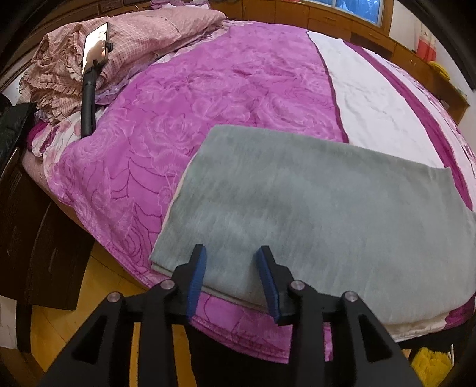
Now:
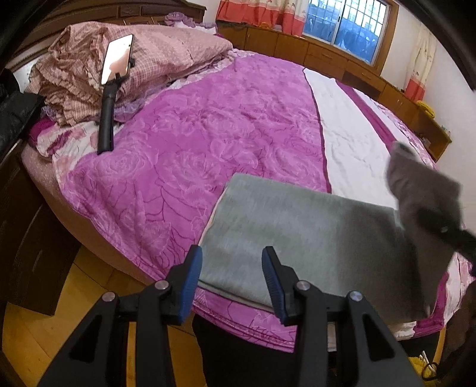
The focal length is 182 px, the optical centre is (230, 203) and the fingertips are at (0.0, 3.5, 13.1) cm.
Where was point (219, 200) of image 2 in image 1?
[190, 161]
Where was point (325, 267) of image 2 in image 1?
[345, 245]
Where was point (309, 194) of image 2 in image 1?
[318, 144]
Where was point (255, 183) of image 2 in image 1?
[241, 134]
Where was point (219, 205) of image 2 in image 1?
[189, 168]
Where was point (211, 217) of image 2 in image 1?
[179, 184]
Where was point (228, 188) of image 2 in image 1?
[203, 145]
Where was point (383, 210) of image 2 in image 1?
[415, 166]
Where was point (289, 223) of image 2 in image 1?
[289, 185]
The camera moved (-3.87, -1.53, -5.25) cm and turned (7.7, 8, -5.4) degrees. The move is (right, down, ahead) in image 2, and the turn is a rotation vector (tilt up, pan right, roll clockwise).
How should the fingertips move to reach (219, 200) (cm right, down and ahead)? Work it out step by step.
In image 1: (190, 161)
Lens distortion: small
With the camera's turn undone = (190, 161) rotated by (-7.7, -8, 5.4) degrees = (167, 180)
Disparity in x = 167 - 219 = -52 px
Pixels from centre = 167 - 230 = -63 px
Depth = (focal length * move right - pixels from centre * move ahead) / disparity = (182 * (-3.87) - (-63) * (-5.25)) / (-52) = (-704.34 - 330.75) / (-52) = -1035.09 / (-52) = 19.9 cm
Right of the camera = (x - centre x) * depth / focal length = (219 - 230) * 19.9 / 182 = -1.2 cm
Down from the camera = (y - centre y) * depth / focal length = (200 - 203) * 19.9 / 182 = -0.3 cm
Offset = (right, down, depth) - fingertips = (-1.2, -0.3, 19.9) - (0.0, 3.5, 13.1) = (-1.2, -3.8, 6.8) cm
Is that point where the fingertips would close? no
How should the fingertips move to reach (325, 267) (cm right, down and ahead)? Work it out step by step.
In image 1: (345, 245)
Lens distortion: too large to triangulate
Depth by eye ~ 17.5 cm
Right of the camera ~ 10.7 cm
Down from the camera ~ 7.2 cm
Offset = (right, down, depth) - fingertips = (10.7, 7.2, 17.5) - (0.0, 3.5, 13.1) = (10.7, 3.7, 4.4) cm
Is that point where the fingertips would close? no
